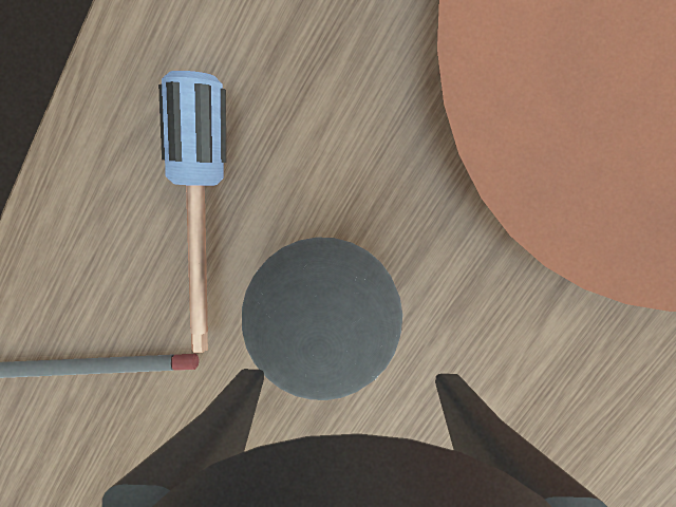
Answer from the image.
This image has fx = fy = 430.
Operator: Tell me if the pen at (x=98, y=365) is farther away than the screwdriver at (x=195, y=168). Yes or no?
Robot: Yes.
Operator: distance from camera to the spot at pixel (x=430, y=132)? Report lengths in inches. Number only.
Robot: 8.0
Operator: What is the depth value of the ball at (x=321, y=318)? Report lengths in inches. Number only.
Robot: 6.0
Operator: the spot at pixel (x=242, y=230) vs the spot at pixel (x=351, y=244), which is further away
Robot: spot at pixel (x=242, y=230)
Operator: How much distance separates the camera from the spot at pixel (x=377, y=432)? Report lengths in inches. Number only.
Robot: 9.4
